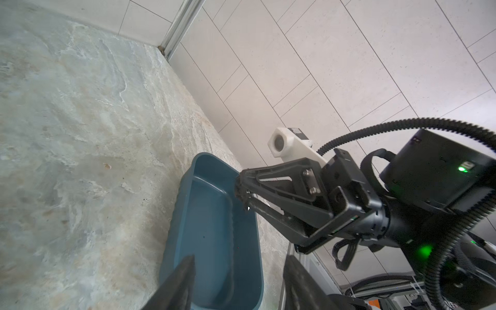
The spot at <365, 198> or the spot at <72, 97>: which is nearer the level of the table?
The spot at <72, 97>.

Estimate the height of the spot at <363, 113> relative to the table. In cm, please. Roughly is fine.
35 centimeters.

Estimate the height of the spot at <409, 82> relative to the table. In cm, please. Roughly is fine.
45 centimeters.

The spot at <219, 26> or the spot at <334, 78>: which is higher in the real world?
The spot at <334, 78>.

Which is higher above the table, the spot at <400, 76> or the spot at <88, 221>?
The spot at <400, 76>.

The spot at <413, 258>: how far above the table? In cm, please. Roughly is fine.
26 centimeters.

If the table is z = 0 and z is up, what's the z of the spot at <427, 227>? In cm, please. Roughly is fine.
29 centimeters.

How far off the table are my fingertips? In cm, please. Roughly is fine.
20 centimeters.

